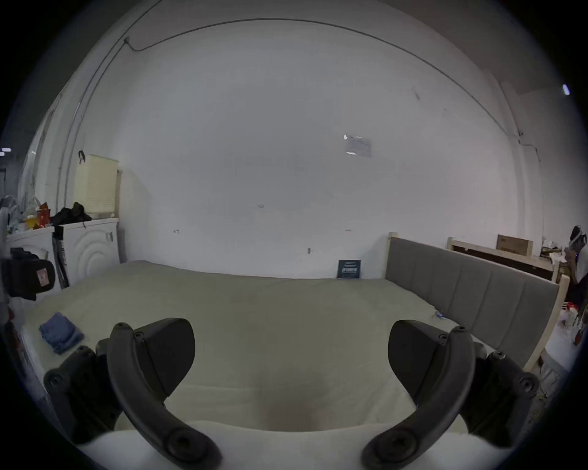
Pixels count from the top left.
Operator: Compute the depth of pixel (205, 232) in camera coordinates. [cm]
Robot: 110.9
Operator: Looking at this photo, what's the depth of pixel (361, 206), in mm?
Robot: 1176
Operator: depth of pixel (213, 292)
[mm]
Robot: 801
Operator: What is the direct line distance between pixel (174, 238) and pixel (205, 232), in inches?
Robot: 10.8
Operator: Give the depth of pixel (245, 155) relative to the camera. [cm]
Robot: 106.8
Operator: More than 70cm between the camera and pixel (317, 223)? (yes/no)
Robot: yes
